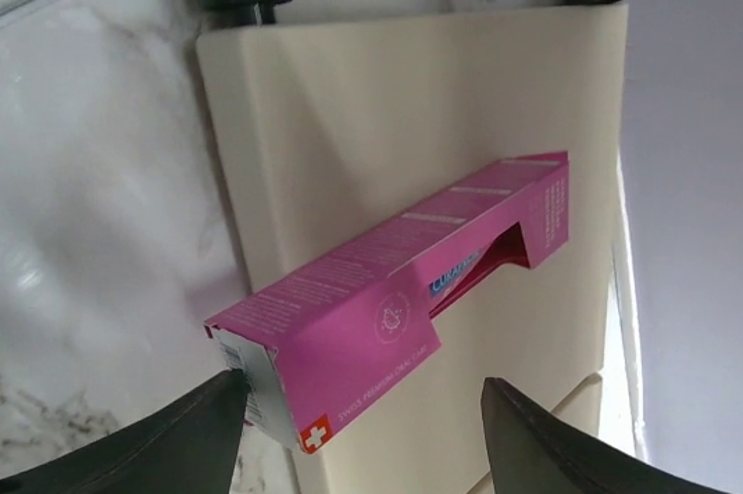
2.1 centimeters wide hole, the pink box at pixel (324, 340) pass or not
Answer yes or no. no
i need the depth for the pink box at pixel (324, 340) about 144 millimeters
